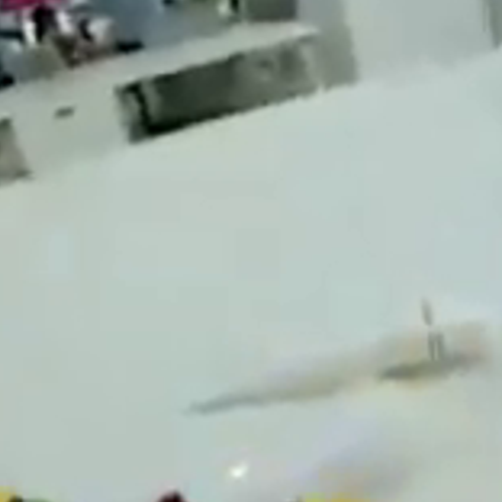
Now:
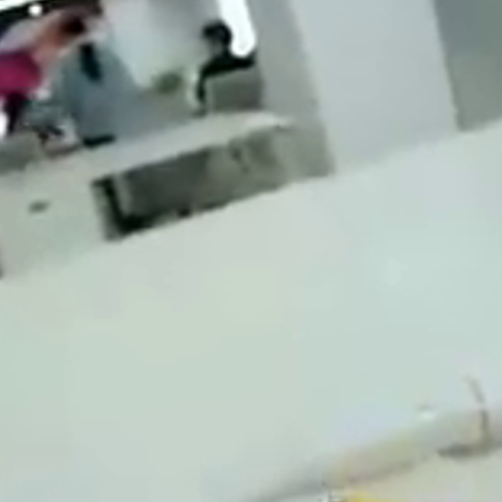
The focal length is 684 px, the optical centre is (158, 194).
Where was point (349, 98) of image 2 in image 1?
[378, 13]
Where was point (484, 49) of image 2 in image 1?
out of view
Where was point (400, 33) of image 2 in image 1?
out of view
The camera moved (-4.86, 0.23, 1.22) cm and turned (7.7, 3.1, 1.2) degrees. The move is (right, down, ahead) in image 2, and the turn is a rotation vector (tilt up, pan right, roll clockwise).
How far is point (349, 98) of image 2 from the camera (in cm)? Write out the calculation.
Match in image 1: (378, 13)
Lens distortion: too large to triangulate
Estimated depth ≈ 288.3 cm
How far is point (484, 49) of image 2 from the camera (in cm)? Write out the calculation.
Match in image 1: out of view, so can't triangulate
Estimated depth ≈ 340.9 cm
